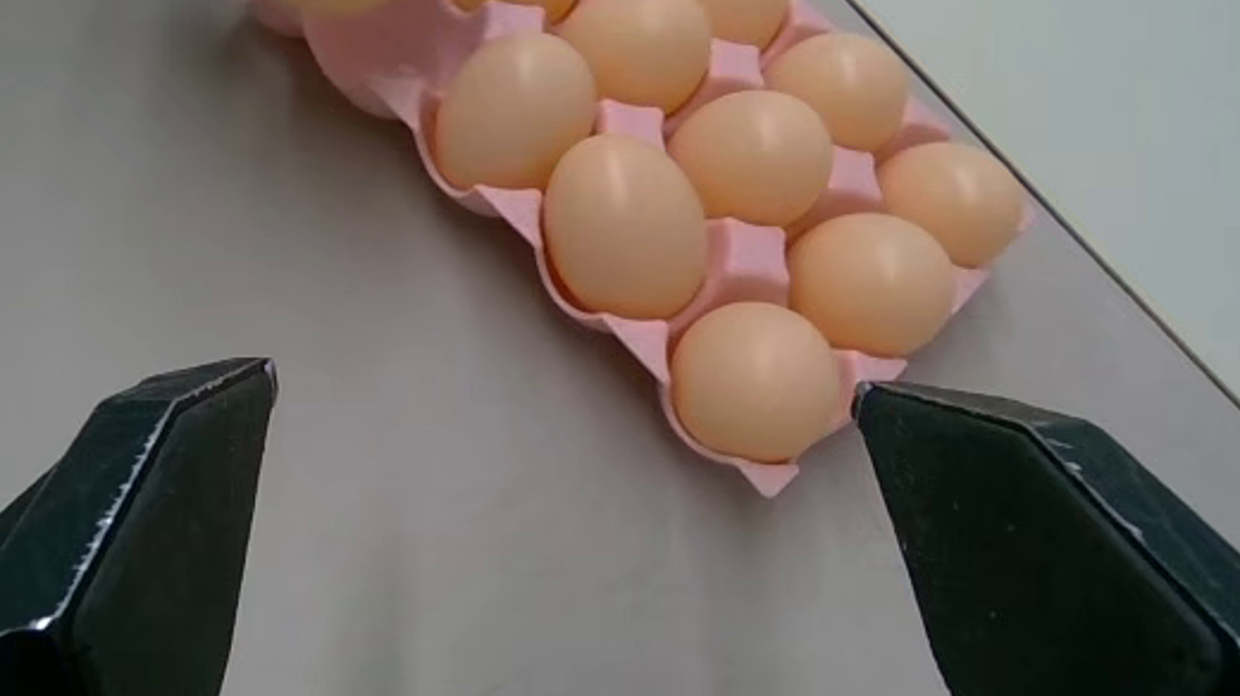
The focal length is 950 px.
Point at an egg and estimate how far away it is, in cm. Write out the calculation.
Location: (625, 239)
Edges: (623, 137), (623, 315)
Size in pixels = 315 - 137 = 178 px
Real size ≈ 4.4 cm
Depth = focal length · real size / size in pixels = 950 · 4.4 / 178 = 23.5 cm
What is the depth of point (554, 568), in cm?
21.6
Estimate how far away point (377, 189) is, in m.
0.266
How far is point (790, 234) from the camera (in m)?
0.254
